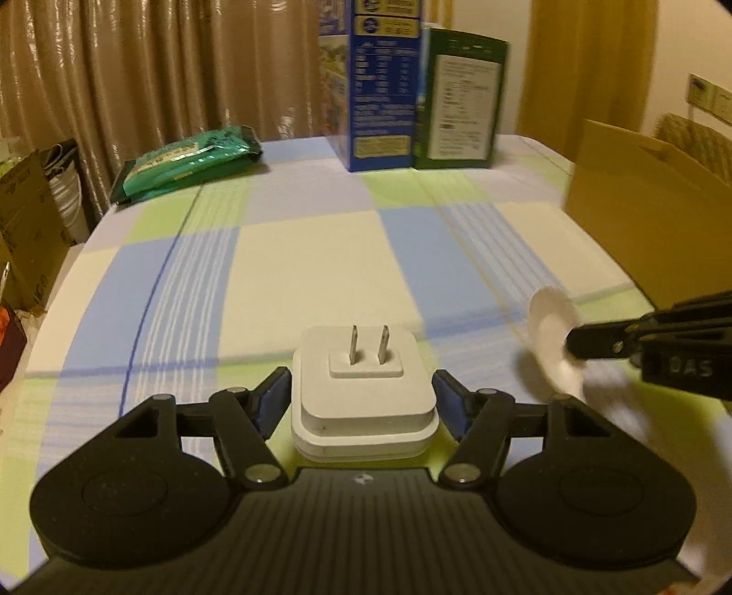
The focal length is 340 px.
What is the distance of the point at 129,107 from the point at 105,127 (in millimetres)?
128

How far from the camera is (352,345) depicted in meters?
0.135

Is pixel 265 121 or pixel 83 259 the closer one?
pixel 83 259

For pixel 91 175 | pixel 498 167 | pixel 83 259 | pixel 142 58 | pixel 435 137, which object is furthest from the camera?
pixel 91 175

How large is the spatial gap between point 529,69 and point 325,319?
0.662 meters

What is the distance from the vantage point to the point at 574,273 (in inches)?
11.31

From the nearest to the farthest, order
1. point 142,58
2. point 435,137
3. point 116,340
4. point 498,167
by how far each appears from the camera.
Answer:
point 116,340, point 435,137, point 498,167, point 142,58

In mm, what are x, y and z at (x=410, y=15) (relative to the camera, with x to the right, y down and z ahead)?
(55, -325, 300)

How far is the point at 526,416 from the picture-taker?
0.288 ft

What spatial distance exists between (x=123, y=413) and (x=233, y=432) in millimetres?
165

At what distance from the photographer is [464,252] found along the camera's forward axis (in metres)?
0.306

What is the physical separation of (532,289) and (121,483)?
299 mm

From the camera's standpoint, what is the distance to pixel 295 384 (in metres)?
0.131

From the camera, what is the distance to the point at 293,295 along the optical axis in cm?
25.9

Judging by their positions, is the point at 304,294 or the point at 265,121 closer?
the point at 304,294

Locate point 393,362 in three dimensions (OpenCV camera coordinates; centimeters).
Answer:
(1.2, 2.8, 13.4)

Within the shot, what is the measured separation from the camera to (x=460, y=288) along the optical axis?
26.9cm

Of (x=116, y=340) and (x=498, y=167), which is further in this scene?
(x=498, y=167)

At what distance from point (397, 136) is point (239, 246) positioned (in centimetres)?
25.1

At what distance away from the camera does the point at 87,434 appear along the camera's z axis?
15.5 centimetres

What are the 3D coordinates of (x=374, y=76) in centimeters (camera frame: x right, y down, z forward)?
(1.3, -25.7, 34.9)

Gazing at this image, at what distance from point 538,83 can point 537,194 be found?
1.161ft

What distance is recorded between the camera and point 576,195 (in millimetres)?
349
